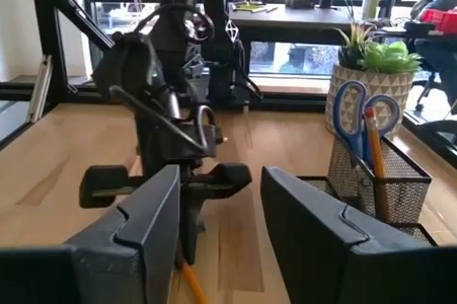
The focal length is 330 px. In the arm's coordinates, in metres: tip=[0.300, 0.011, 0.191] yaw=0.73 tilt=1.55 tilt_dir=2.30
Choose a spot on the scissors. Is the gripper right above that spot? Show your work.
Scissors: pixel (357, 111)
Where the gripper would land: below the picture
Offset right in the picture ≈ 0.174 m
Offset up in the picture ≈ 0.251 m
Picture right, in the arm's axes = (cos(yaw), sin(yaw)) = (cos(0.73), sin(0.73)) = (0.745, 0.667)
Picture up, in the arm's axes = (-sin(yaw), cos(yaw)) = (-0.667, 0.745)
Move = offset right · picture right + offset up · picture up = 0.174 · (0.745, 0.667) + 0.251 · (-0.667, 0.745) = (-0.038, 0.303) m
Target = tip + move = (0.300, 0.011) + (-0.038, 0.303) = (0.262, 0.314) m
Length of the move = √((-0.038)² + 0.303²) = 0.305 m
Lined up (within 0.02 m)? 0.305 ≥ 0.02, so no
